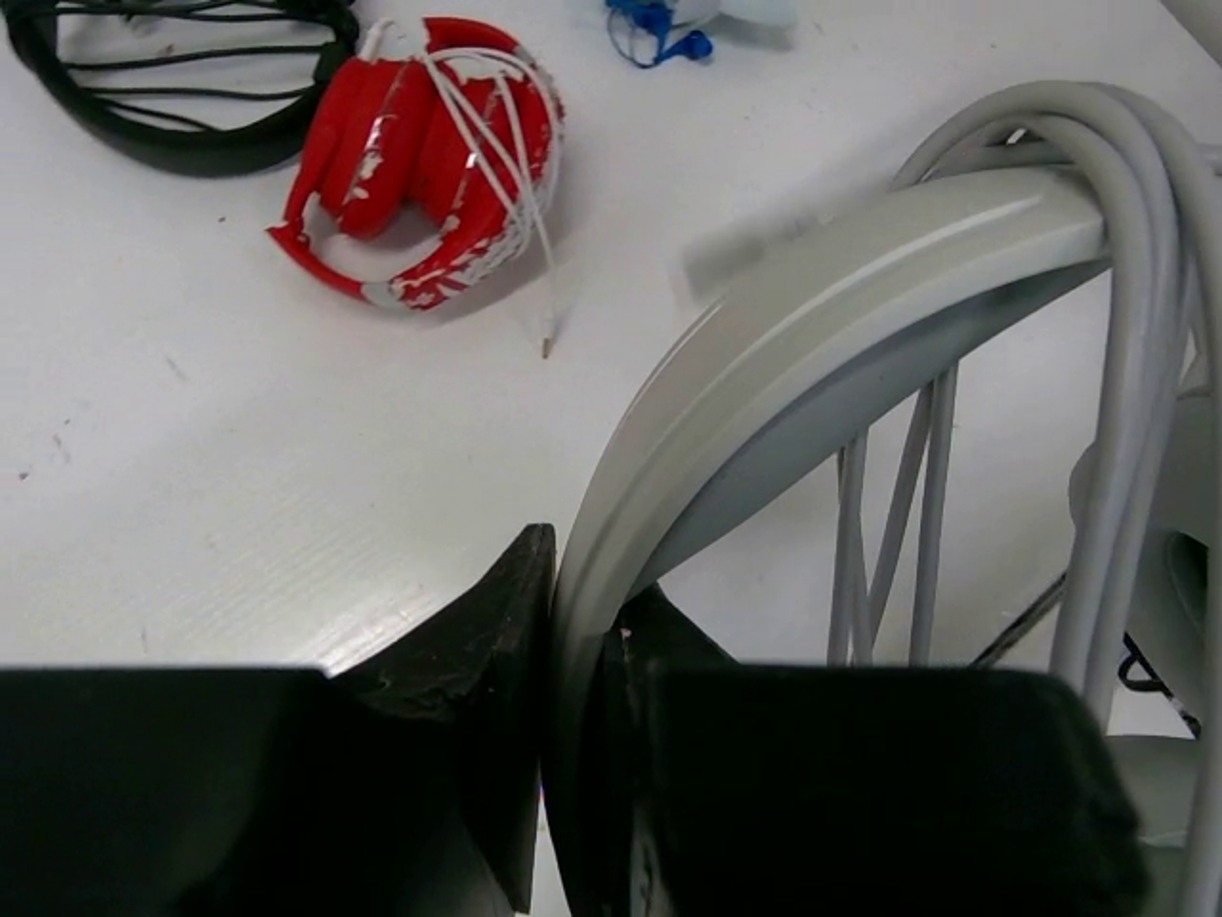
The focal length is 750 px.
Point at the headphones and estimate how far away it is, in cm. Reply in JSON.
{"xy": [422, 128], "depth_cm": 35.7}
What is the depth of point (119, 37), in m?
0.419
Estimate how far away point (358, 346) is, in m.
0.400
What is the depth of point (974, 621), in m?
0.420
